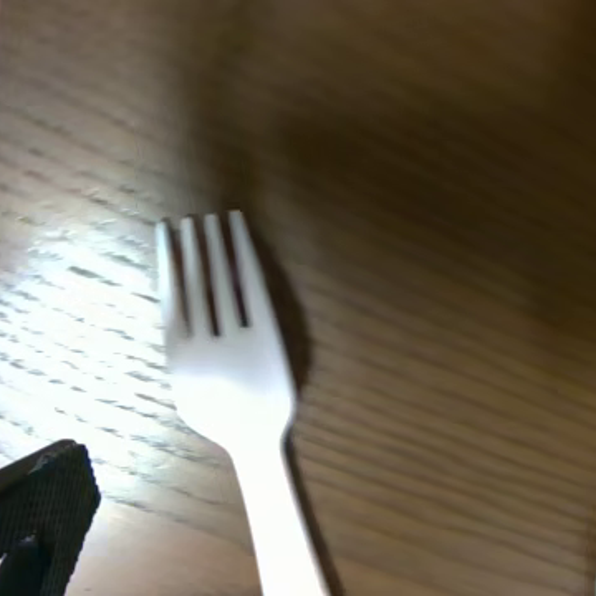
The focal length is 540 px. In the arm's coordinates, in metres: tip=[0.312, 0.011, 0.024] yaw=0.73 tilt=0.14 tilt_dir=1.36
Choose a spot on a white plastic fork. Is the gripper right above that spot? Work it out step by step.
White plastic fork: at (234, 386)
Where the gripper would land: (323, 386)
Gap right in the image ≈ -0.020 m
Gap up in the image ≈ 0.005 m
Image right, in the arm's axes = (cos(yaw), sin(yaw)) = (cos(0.73), sin(0.73)) = (0.745, 0.667)
Image up, in the arm's axes = (-sin(yaw), cos(yaw)) = (-0.667, 0.745)
Move = gap right × image right + gap up × image up = -0.020 × (0.745, 0.667) + 0.005 × (-0.667, 0.745) = (-0.018, -0.010) m
New position = tip + move = (0.312, 0.011) + (-0.018, -0.010) = (0.294, 0.001) m
Length of the move = √((-0.018)² + (-0.010)²) = 0.021 m
Lined up (within 0.02 m)? 0.021 ≥ 0.02, so no
